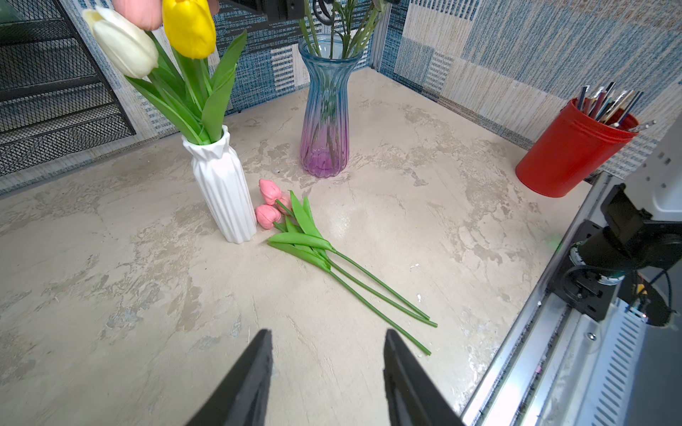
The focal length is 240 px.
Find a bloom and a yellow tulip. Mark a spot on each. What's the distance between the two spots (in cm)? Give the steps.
Bloom: pixel (129, 48), depth ≈ 16.7 cm
Yellow tulip: pixel (188, 20), depth ≈ 15.1 cm
Gap across the image ≈ 5.2 cm
Depth gap = 16.7 - 15.1 = 1.6 cm
Total distance = sqrt(gap across the image^2 + depth gap^2) = sqrt(5.2^2 + 1.6^2) = 5.4 cm
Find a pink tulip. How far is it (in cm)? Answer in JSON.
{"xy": [268, 215], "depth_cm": 40.3}
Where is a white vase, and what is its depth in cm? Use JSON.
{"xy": [216, 164], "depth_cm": 28.4}
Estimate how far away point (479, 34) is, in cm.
63.9
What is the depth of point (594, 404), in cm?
29.3
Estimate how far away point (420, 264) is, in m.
0.395
